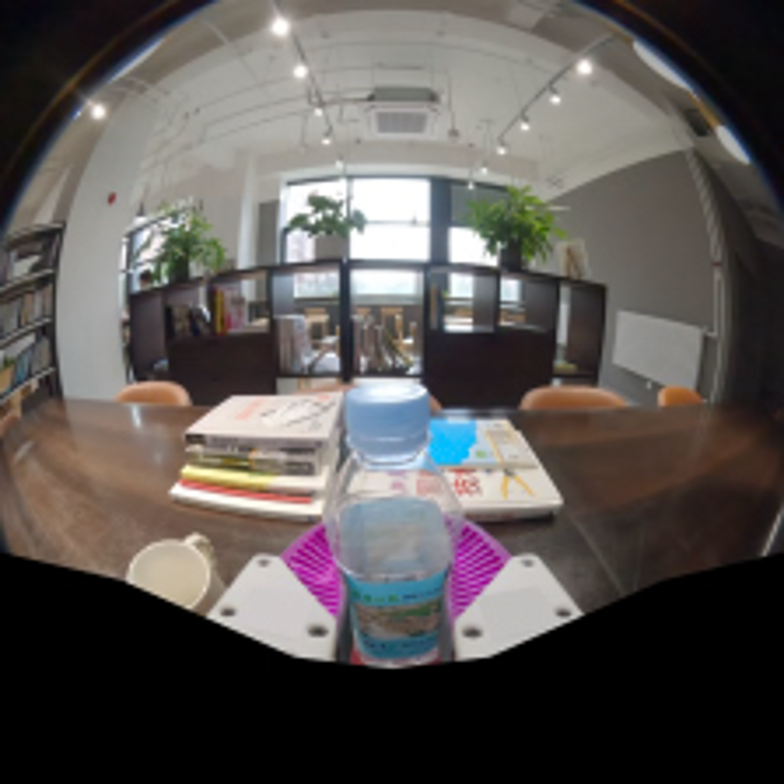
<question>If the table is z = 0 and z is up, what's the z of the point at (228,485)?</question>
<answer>2.5 cm</answer>
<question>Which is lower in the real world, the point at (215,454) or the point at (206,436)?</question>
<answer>the point at (215,454)</answer>
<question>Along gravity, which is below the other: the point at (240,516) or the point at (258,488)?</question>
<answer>the point at (240,516)</answer>
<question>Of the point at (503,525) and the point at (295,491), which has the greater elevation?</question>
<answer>the point at (295,491)</answer>
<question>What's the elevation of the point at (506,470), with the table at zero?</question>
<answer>3.0 cm</answer>
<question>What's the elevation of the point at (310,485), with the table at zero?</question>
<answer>3.4 cm</answer>
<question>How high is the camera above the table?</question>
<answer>26.4 cm</answer>
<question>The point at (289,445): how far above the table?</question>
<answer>7.1 cm</answer>
